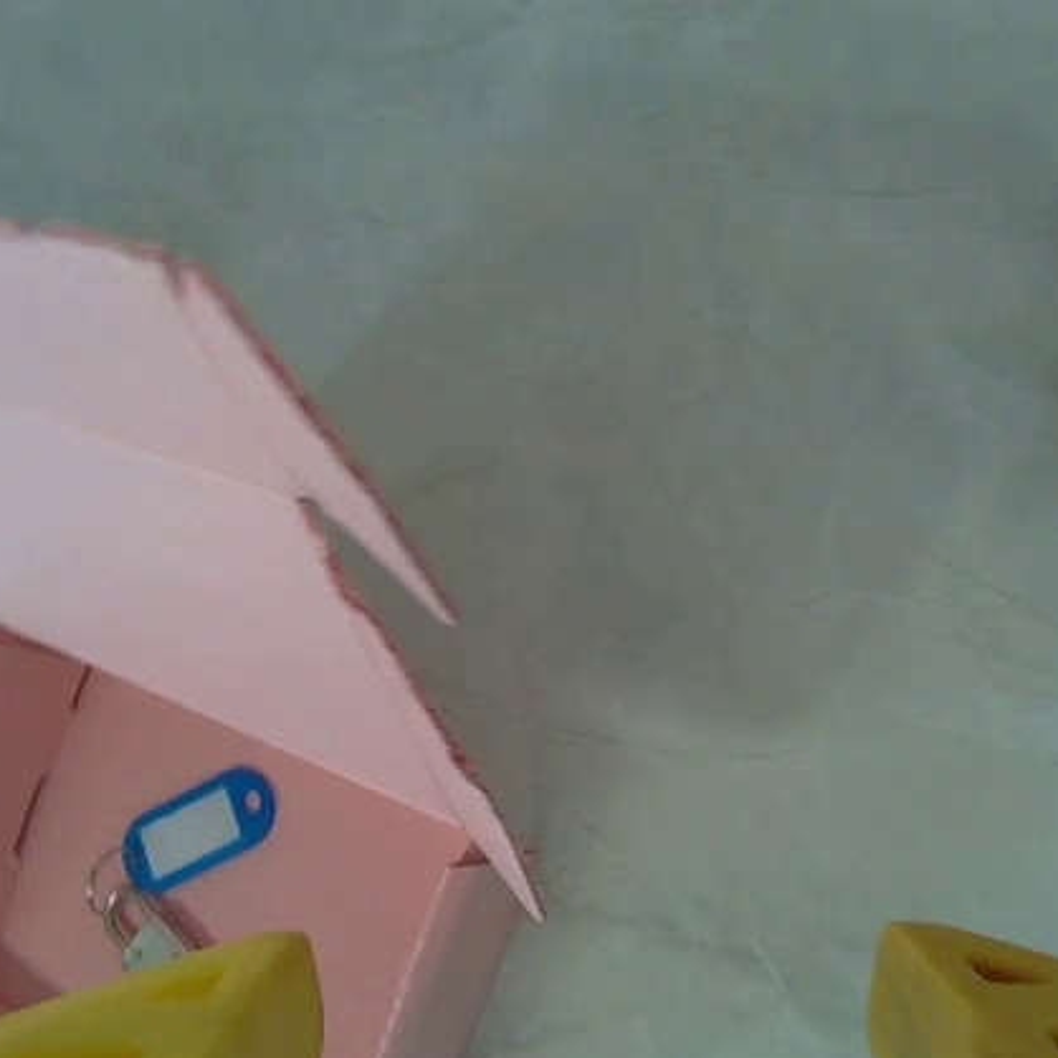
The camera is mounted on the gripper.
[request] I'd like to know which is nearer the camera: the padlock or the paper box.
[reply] Pretty sure it's the paper box.
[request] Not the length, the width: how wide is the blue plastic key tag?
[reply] Roughly 0.021 meters.
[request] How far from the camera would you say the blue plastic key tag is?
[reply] About 0.266 meters from the camera.
